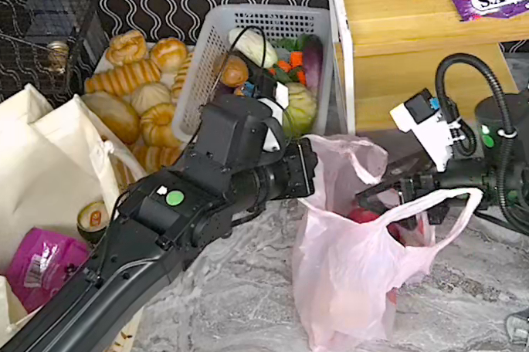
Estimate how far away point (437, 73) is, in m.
0.612
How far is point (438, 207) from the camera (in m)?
0.612
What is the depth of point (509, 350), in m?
0.854
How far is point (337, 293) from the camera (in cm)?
71.1
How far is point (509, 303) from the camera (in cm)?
89.9
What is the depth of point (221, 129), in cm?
54.2
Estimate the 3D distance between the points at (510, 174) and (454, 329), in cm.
38.4
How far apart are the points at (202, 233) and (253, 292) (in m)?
0.422
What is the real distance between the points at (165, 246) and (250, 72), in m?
0.675
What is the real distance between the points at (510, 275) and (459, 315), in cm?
11.0
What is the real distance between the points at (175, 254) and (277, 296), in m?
0.438
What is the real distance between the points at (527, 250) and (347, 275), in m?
0.393
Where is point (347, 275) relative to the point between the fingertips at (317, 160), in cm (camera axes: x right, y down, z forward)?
4.1, 13.6, -6.1
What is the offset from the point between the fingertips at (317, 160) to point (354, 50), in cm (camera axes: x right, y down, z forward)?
5.0, -14.6, 1.1
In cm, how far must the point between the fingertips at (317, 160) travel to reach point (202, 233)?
26.3
